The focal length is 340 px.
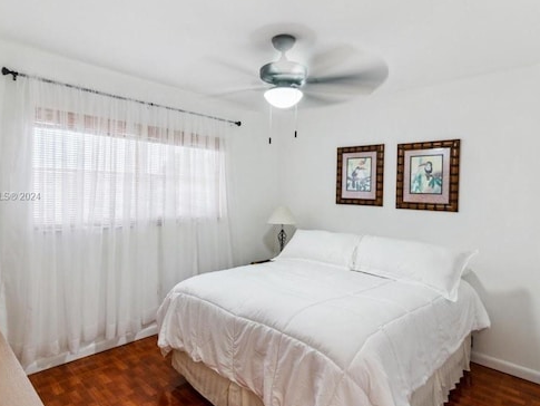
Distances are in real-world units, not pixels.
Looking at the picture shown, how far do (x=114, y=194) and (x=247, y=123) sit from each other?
1822 millimetres

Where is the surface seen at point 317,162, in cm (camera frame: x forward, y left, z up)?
(396, -55, 48)

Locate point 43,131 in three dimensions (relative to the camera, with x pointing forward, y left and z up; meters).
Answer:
(2.45, 1.71, 0.54)

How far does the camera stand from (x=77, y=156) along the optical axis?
2619mm

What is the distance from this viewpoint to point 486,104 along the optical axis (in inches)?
111

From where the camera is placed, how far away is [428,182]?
312 cm

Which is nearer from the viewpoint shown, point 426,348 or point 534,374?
point 426,348

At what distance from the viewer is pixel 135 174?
2973 millimetres

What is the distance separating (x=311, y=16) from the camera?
1.92 metres

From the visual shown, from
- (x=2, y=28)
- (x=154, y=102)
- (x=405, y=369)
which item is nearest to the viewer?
(x=405, y=369)

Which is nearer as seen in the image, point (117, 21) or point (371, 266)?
point (117, 21)

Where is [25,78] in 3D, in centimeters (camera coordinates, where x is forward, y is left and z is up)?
(235, 178, 90)

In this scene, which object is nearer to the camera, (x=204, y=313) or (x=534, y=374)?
(x=204, y=313)

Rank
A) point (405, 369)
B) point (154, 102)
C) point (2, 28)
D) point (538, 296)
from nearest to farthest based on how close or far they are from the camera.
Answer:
point (405, 369) < point (2, 28) < point (538, 296) < point (154, 102)

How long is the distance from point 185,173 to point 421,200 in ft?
7.42

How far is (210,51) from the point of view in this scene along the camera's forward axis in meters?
2.40

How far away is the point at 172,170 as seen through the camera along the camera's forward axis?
3.23 meters

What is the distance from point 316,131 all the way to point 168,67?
1.86 m

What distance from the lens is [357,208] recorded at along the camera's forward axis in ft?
11.8

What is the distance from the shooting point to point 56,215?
255cm

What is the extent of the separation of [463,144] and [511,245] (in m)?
0.89

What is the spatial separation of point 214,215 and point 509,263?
2.66 m

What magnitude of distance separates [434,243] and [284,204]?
184 cm
